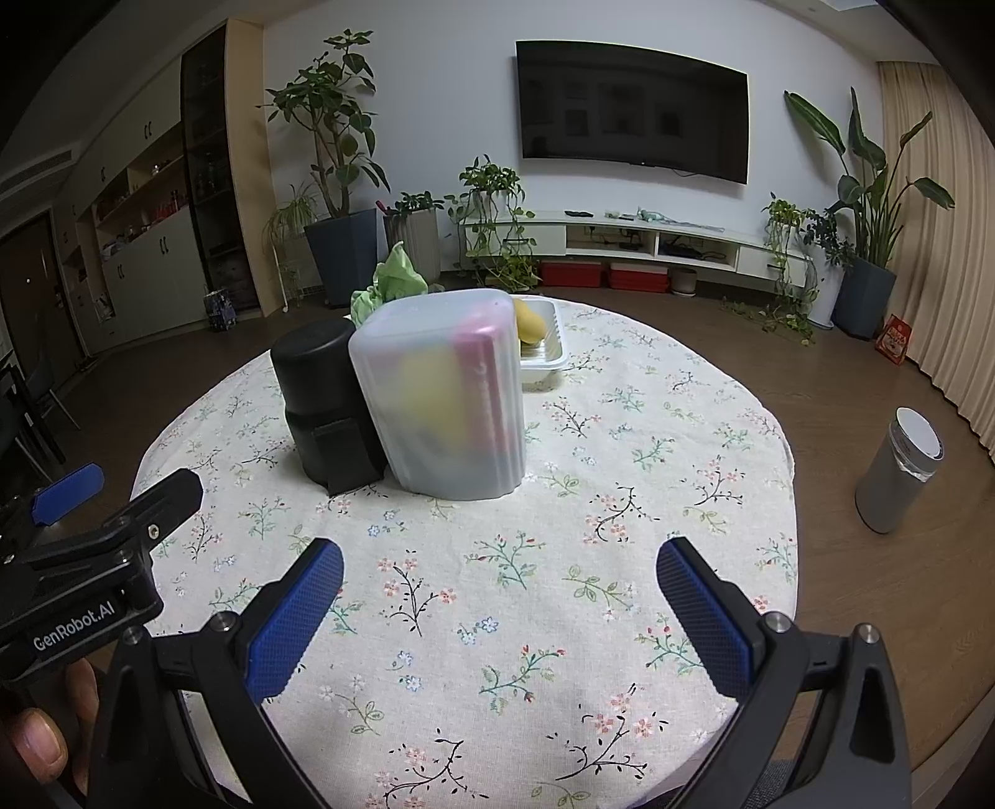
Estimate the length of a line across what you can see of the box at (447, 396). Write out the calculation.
Real size ≈ 10.1 cm
Opposite edges: (366, 403), (522, 390)
Apparent size = √((522 - 366)² + (403 - 390)²) = 157 px
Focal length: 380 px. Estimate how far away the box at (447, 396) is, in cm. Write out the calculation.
Depth = focal length × real size / apparent size = 380 × 10.1 / 157 = 24.4 cm
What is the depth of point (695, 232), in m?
1.613
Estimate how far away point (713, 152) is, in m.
1.456
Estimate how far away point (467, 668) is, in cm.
17.5
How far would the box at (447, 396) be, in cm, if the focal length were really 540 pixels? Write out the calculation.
Depth = focal length × real size / apparent size = 540 × 10.1 / 157 = 34.7 cm
